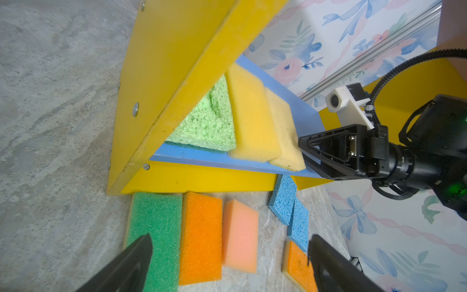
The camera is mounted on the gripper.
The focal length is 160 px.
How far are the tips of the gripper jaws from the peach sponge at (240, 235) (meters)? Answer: approx. 0.220 m
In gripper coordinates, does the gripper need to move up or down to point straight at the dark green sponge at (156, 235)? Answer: down
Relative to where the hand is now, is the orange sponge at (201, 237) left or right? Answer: left
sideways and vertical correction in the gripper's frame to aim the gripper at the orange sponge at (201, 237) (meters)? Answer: left 0.042 m, then down 0.139 m
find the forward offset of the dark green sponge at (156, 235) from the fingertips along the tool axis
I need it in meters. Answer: approx. 0.084 m
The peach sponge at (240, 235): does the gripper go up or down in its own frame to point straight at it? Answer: down
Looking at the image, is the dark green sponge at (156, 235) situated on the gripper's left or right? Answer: left
